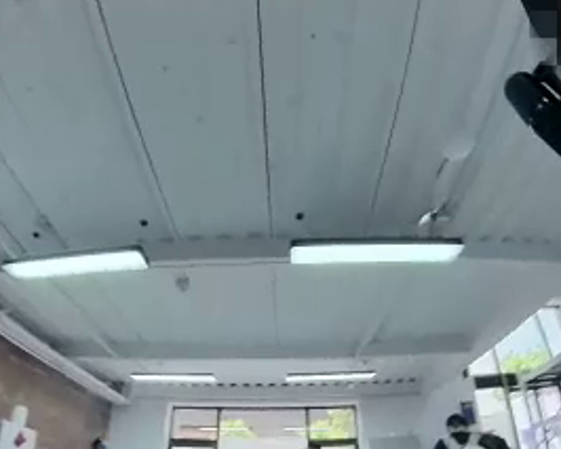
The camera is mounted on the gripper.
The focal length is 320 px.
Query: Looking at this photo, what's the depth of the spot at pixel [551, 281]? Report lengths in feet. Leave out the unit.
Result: 8.6
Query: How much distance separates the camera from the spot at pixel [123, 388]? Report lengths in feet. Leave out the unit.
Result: 15.8
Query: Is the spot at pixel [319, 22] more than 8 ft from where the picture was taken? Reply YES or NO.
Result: NO.
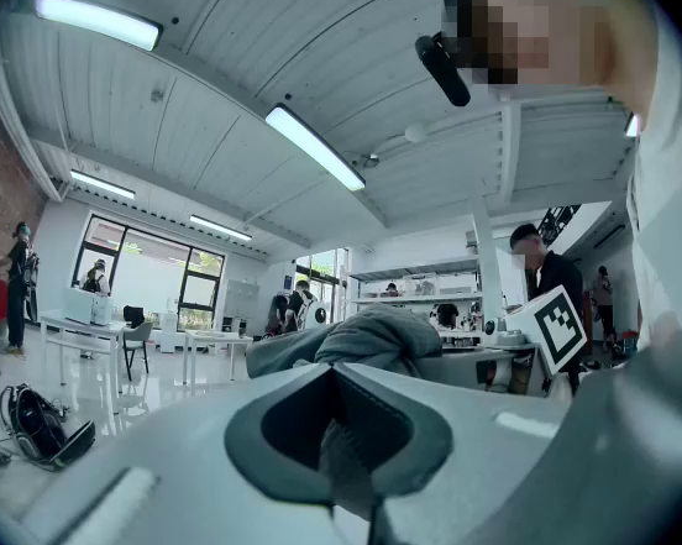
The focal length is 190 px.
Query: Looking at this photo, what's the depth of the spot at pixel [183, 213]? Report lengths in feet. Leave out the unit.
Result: 10.0
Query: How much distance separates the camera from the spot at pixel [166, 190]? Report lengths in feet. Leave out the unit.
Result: 6.6
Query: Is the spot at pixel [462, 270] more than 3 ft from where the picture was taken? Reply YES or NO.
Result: YES.
